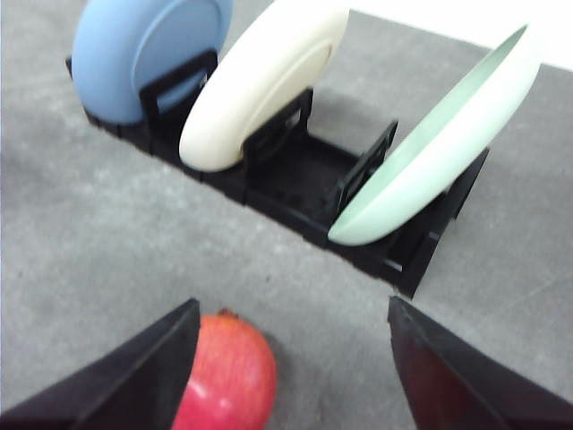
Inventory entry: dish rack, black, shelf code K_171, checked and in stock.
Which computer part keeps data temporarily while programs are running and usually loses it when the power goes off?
RAM
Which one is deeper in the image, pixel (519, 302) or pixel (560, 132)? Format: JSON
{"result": "pixel (560, 132)"}
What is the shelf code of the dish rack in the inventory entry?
K_171
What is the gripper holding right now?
The gripper doesn't appear to be holding anything.
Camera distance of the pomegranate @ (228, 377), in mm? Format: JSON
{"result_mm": 216}
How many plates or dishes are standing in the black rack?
There are three dishes in the rack.
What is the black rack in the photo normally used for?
It is normally used to hold plates or dishes upright for drying or storage.
